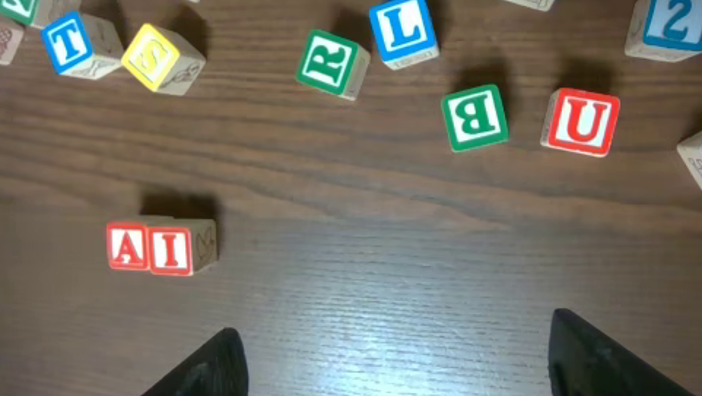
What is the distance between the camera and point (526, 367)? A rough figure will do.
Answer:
The camera is 28 centimeters from point (526, 367).
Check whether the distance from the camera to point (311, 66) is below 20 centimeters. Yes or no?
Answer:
No
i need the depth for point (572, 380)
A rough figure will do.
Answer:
Point (572, 380) sits about 8 centimeters away.
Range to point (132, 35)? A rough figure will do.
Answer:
Approximately 32 centimeters.
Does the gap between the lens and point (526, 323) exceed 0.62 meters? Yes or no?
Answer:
No
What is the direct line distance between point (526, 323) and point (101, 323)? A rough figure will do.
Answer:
Just about 30 centimeters.
